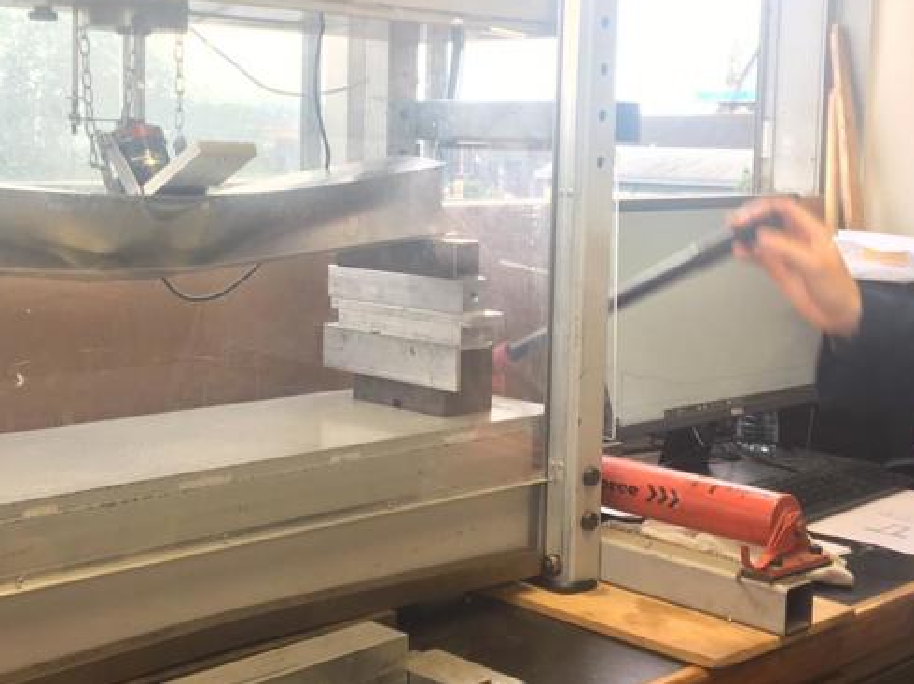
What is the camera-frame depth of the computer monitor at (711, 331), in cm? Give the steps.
Edges: (705, 198), (705, 422)
True span parallel to the image plane ≈ 31.9 cm
Span in pixels = 422 - 198 = 224 px
Focal length ≈ 1390 px
Depth = focal length · true span / span in pixels = 1390 · 31.9 / 224 = 198.0 cm
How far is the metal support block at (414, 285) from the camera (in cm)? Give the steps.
Edges: (328, 282), (482, 295)
True span parallel to the image plane ≈ 16.0 cm
Span in pixels = √((482 - 328)² + (295 - 282)²) = 155 px
Depth = focal length · true span / span in pixels = 1390 · 16.0 / 155 = 143.5 cm
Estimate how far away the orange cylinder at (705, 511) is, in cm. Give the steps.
Edges: (602, 504), (829, 556)
True span parallel to the image plane ≈ 23.9 cm
Span in pixels = √((829 - 602)² + (556 - 504)²) = 233 px
Depth = focal length · true span / span in pixels = 1390 · 23.9 / 233 = 142.6 cm
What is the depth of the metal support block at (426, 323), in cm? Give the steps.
Edges: (335, 317), (501, 330)
True span parallel to the image plane ≈ 17.1 cm
Span in pixels = √((501 - 335)² + (330 - 317)²) = 167 px
Depth = focal length · true span / span in pixels = 1390 · 17.1 / 167 = 142.3 cm
